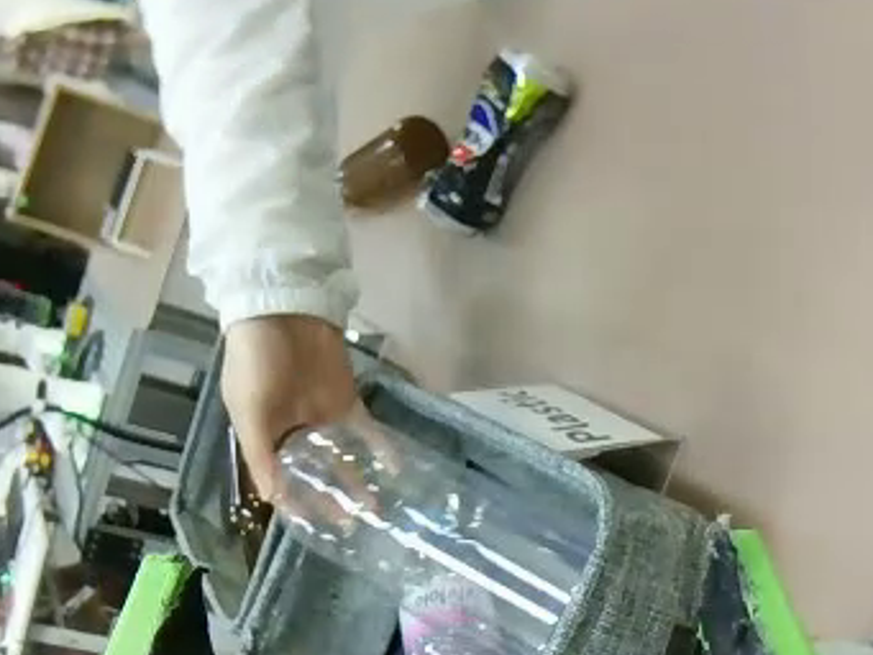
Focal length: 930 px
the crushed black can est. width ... 49 mm
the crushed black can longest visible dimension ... 132 mm
